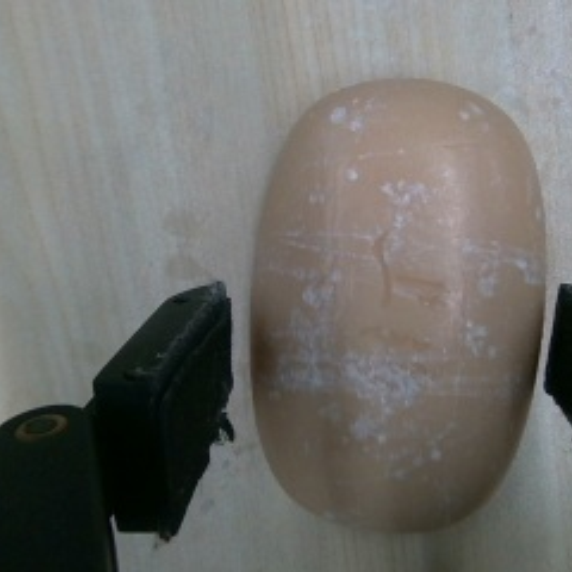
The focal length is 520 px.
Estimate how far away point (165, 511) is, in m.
0.069
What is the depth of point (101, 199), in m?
0.124
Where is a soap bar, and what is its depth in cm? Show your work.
Location: (399, 277)
Edges: (385, 530), (408, 80)
Span in pixels = sqrt((408 - 385)**2 + (530 - 80)**2) = 451 px
True span ~ 8.8 cm
Depth = focal length * true span / span in pixels = 520 * 8.8 / 451 = 10.1 cm
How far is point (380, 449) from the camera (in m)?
0.096
